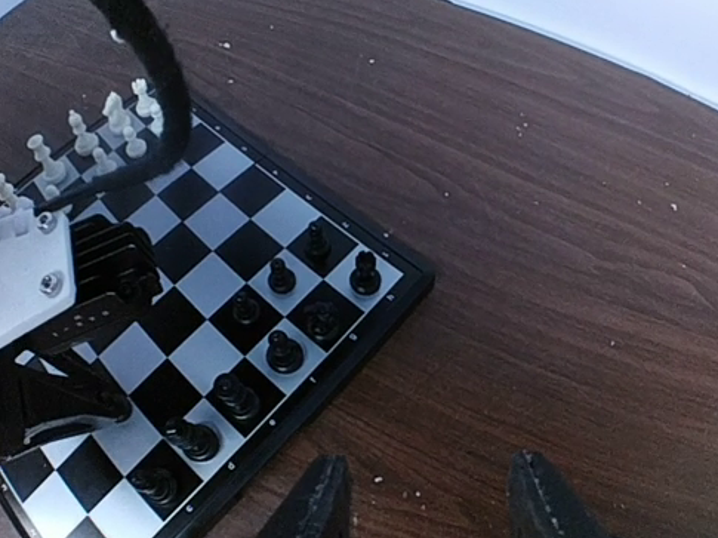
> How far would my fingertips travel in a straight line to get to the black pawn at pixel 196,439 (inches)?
Distance is 6.8 inches.
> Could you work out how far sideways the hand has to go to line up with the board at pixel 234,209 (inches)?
Around 4.7 inches left.
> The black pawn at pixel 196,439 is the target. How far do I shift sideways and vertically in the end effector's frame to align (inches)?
It's 4.4 inches left and 3.9 inches down.
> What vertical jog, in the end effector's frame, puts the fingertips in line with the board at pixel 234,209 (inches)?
It's 1.3 inches down in the gripper's frame.
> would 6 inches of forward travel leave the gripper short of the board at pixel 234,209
yes
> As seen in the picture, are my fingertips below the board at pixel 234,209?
Yes.
